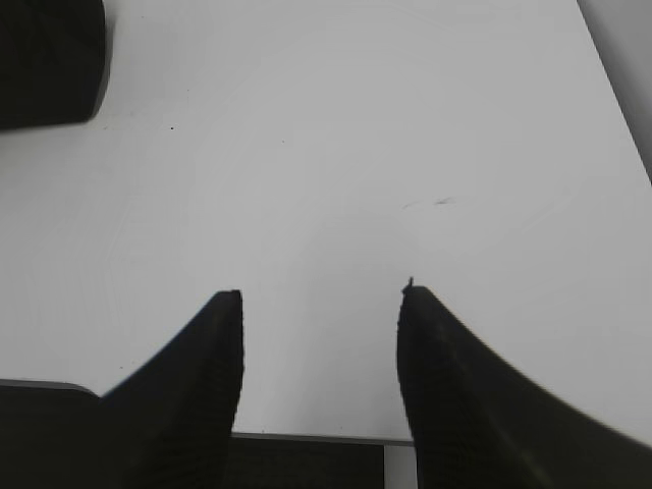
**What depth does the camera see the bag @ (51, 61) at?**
Depth: 0.298 m.

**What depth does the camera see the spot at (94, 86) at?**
Depth: 0.337 m.

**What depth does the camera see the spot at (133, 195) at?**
Depth: 0.302 m.

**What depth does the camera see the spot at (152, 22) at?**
Depth: 0.380 m.

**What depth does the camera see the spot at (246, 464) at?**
Depth: 0.231 m.

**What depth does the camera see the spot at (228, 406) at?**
Depth: 0.103 m.

